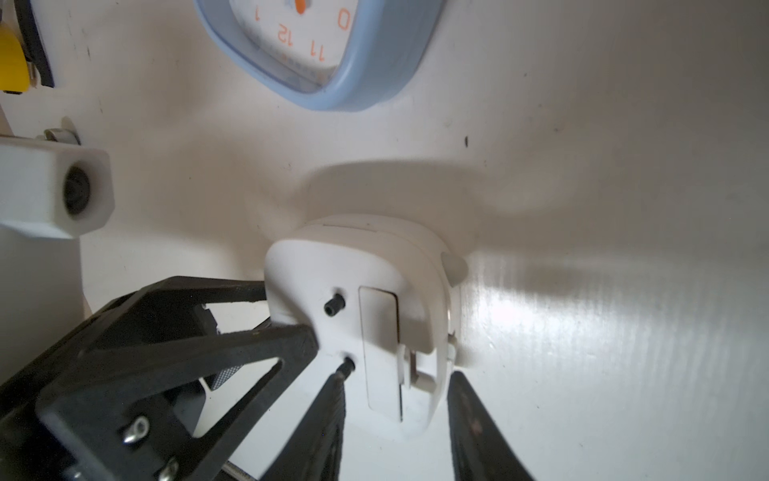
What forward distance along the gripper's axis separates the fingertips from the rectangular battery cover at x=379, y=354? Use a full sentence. Looking down the gripper's axis, the fingertips are behind the rectangular battery cover at x=379, y=354 by 1.5cm.
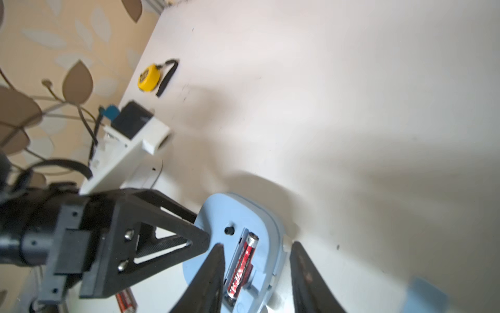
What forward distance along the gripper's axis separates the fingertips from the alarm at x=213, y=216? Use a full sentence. Looking down the gripper's axis, the fingertips are behind the alarm at x=213, y=216 by 6.5cm.
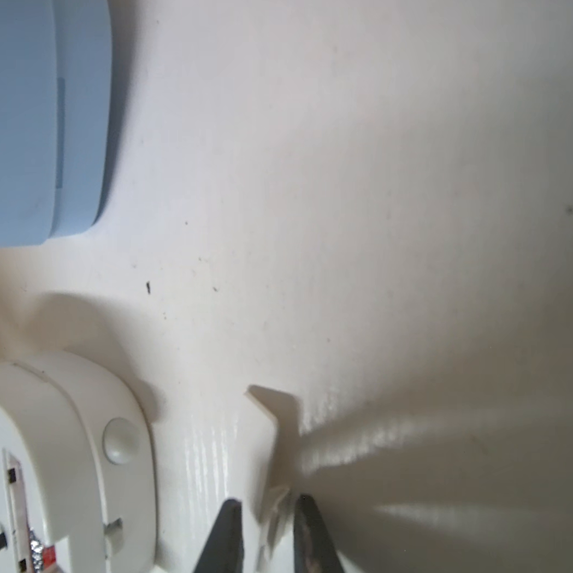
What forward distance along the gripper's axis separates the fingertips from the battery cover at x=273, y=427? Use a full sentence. Looking down the gripper's axis, the fingertips are behind the battery cover at x=273, y=427 by 1.0cm.
